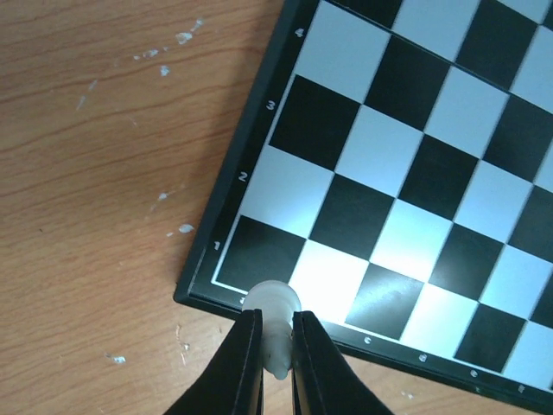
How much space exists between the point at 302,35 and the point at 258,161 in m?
0.055

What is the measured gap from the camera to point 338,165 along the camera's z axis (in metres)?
0.147

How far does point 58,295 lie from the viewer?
0.508 ft

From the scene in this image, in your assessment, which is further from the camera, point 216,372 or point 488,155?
point 488,155

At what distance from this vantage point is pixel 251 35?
15.0 cm

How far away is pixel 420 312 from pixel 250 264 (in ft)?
0.283

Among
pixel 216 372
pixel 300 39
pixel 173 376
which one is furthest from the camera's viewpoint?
pixel 173 376

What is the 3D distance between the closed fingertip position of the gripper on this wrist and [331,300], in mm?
66

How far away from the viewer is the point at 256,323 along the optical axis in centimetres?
8.4

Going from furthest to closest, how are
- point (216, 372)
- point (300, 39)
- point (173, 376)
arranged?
point (173, 376)
point (300, 39)
point (216, 372)

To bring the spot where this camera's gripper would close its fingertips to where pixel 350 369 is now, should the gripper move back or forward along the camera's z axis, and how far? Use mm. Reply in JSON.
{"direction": "back", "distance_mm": 32}

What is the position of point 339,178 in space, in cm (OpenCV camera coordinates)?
(2.9, -1.3, 14.8)

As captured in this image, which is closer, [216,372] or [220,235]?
[216,372]

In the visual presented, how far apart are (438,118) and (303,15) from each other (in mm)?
74

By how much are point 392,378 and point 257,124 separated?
0.507 ft

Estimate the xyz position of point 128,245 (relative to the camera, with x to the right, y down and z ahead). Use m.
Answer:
(-0.067, 0.017, 0.156)

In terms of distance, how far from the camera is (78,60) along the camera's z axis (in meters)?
0.142

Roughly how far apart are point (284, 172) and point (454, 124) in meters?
0.081

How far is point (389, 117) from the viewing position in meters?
0.147

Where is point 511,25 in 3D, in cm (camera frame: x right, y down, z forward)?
(10.6, -8.1, 14.9)

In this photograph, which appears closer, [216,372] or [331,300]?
[216,372]

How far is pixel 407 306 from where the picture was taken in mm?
161

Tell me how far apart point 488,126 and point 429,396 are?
0.490 feet

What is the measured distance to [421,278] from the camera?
0.525 ft

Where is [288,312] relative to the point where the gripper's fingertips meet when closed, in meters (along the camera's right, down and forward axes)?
(0.003, -0.003, 0.008)

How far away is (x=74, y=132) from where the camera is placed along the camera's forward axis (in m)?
0.146

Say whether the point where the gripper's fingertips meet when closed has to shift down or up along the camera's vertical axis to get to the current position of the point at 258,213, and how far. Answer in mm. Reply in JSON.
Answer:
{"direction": "up", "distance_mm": 33}
